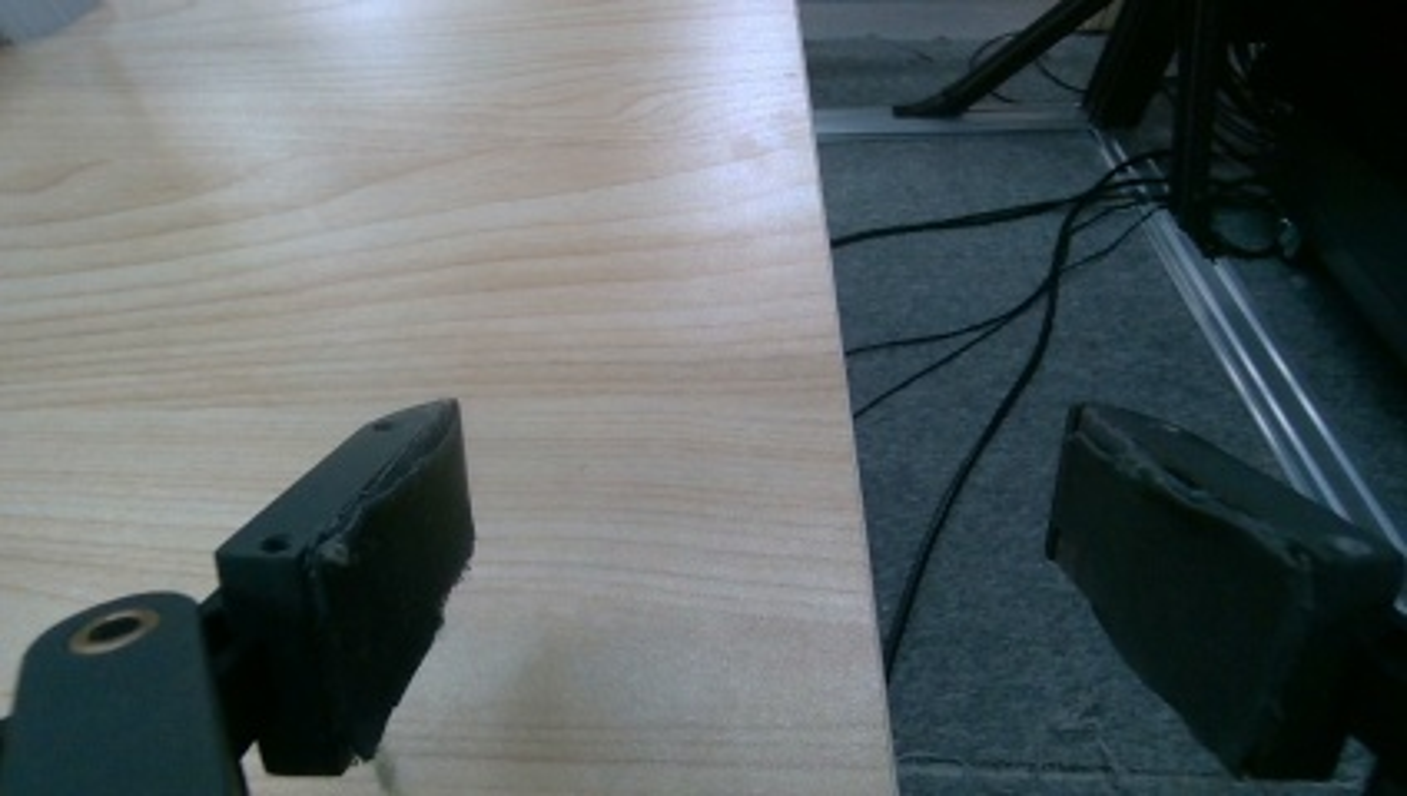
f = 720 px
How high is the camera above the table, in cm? 11.5 centimetres.
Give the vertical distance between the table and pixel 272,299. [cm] 0.0 centimetres.
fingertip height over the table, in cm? 2.1 centimetres.
